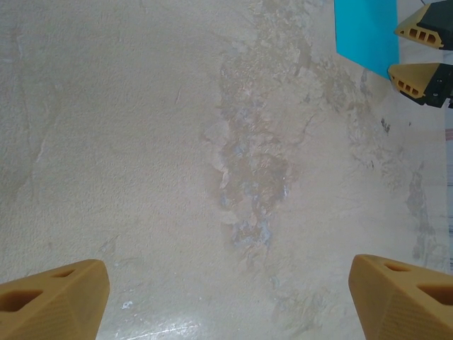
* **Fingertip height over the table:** 84 mm
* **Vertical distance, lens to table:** 158 mm
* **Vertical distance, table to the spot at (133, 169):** 0 mm
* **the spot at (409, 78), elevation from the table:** 27 mm
